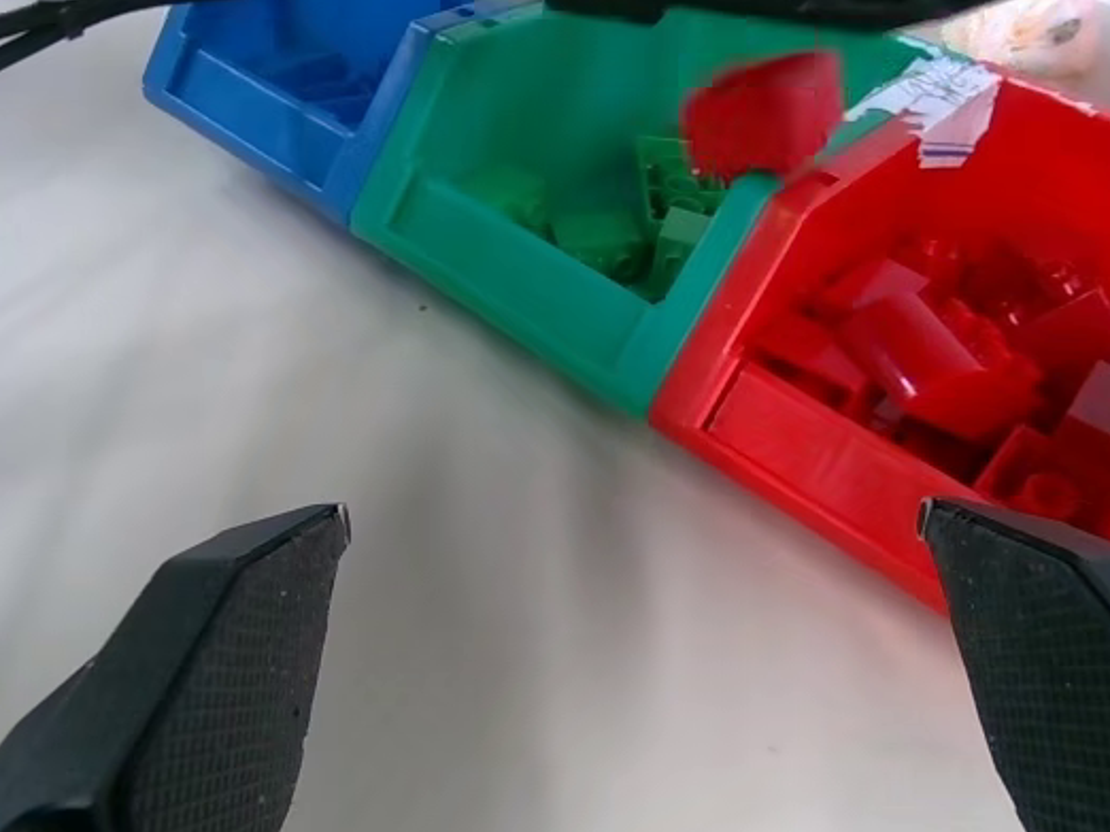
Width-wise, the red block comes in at 1.0 inches.
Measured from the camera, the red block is 8.0 inches away.
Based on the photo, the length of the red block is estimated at 1.6 inches.
